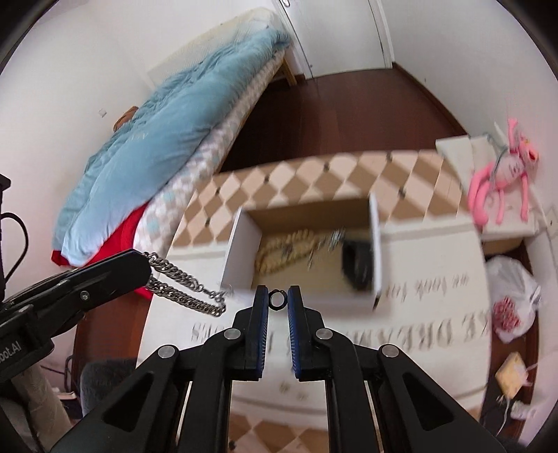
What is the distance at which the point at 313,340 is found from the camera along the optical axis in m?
0.077

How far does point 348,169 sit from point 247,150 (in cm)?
116.3

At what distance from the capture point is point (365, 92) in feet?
4.293

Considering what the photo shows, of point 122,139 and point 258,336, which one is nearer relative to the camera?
point 258,336

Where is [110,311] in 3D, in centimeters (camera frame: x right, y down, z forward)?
(-113.9, 50.7, 107.6)

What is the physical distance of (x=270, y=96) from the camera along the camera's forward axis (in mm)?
1791

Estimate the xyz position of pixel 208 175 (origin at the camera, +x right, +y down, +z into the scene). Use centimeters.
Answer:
(-20.3, -18.2, 59.5)

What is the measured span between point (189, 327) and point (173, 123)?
21.14 inches

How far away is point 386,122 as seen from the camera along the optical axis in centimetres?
105.0

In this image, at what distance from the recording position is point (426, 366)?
0.556ft

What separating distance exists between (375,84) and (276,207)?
1.825 meters

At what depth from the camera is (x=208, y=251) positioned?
383 mm

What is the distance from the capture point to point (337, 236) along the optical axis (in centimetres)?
29.9

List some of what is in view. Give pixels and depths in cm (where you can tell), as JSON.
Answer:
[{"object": "box", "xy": [241, 251], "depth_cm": 29.2}, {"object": "silver chain", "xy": [181, 282]}, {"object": "black ring", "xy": [278, 300]}]

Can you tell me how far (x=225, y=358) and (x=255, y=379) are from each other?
0.014m

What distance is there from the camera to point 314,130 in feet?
4.033

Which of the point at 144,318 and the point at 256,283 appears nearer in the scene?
the point at 256,283

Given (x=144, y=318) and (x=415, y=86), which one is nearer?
(x=144, y=318)
